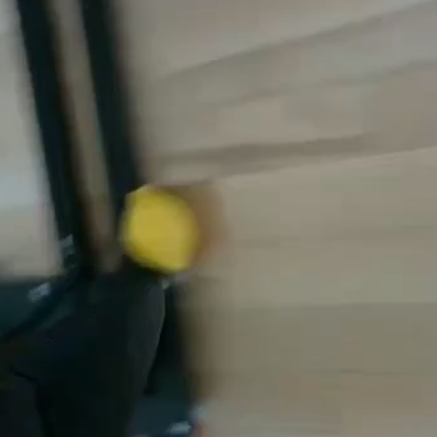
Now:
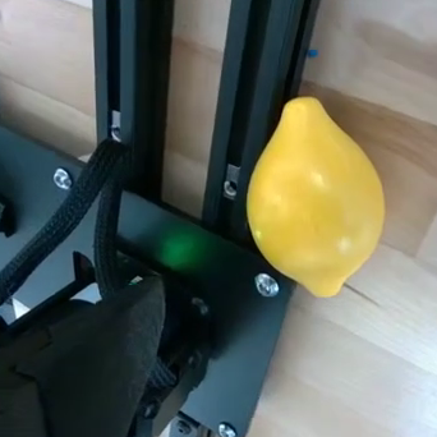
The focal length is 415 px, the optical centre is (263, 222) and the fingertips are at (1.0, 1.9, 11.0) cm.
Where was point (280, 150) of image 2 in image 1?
[128, 212]
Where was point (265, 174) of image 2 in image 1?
[123, 225]
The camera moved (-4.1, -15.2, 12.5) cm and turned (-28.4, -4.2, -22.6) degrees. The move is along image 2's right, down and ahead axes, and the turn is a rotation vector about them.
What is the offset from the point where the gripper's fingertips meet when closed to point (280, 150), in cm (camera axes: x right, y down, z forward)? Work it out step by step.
In image 1: (128, 212)
Lens distortion: small
Without the rotation = (128, 212) rotated by (28.4, 4.2, 22.6) degrees = (201, -65)
Disparity in y = -65 − 150 = -215 px
Pixels from centre = -65 − 222 = -287 px
Depth = (focal length × move down − pixels from centre × move ahead) ÷ disparity = (415 × (-15.2) − (-287) × 12.5) ÷ (-215) = (-6308 − (-3587.5)) ÷ (-215) = -2720.5 ÷ (-215) = 12.7 cm
Right of the camera = (x − centre x) × depth ÷ focal length = (280 − 263) × 12.7 ÷ 415 = 0.5 cm
Down from the camera = (y − centre y) × depth ÷ focal length = (150 − 222) × 12.7 ÷ 415 = -2.2 cm
From the fingertips = (right, down, depth) − fingertips = (0.5, -2.2, 12.7) − (1.0, 1.9, 11.0) = (-0.5, -4.1, 1.7) cm
Would closing now pinch that exact spot? no
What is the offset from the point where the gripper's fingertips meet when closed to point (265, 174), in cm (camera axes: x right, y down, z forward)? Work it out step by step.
In image 1: (123, 225)
Lens distortion: small
Without the rotation = (123, 225) rotated by (28.4, 4.2, 22.6) degrees = (191, -50)
Disparity in y = -50 − 174 = -224 px
Pixels from centre = -50 − 222 = -272 px
Depth = (focal length × move down − pixels from centre × move ahead) ÷ disparity = (415 × (-15.2) − (-272) × 12.5) ÷ (-224) = (-6308 − (-3400)) ÷ (-224) = -2908 ÷ (-224) = 13.0 cm
Right of the camera = (x − centre x) × depth ÷ focal length = (265 − 263) × 13.0 ÷ 415 = 0.1 cm
Down from the camera = (y − centre y) × depth ÷ focal length = (174 − 222) × 13.0 ÷ 415 = -1.5 cm
From the fingertips = (right, down, depth) − fingertips = (0.1, -1.5, 13.0) − (1.0, 1.9, 11.0) = (-0.9, -3.4, 2.0) cm
Would closing now pinch that exact spot? no
